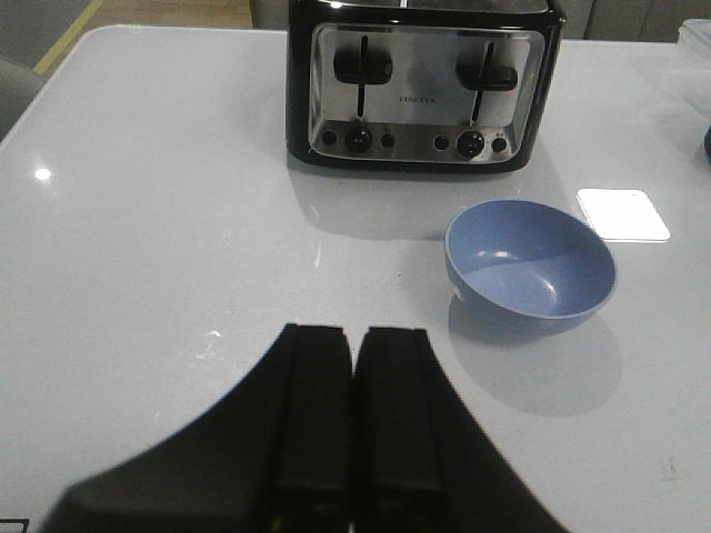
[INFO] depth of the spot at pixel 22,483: 35.0cm
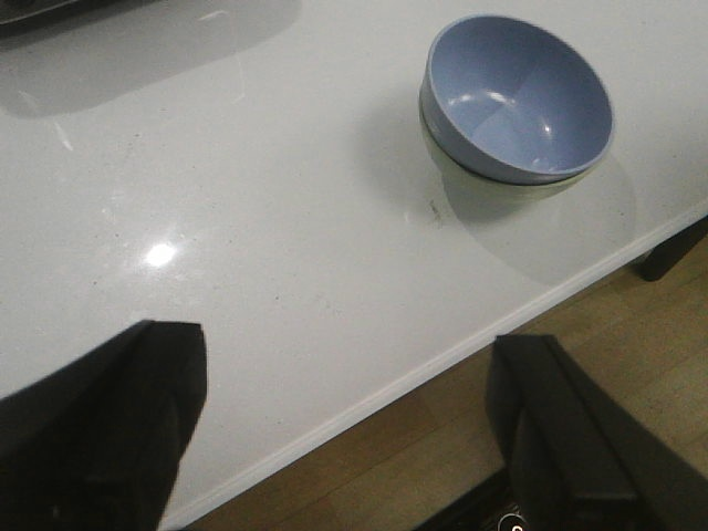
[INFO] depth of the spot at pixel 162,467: 8.6cm
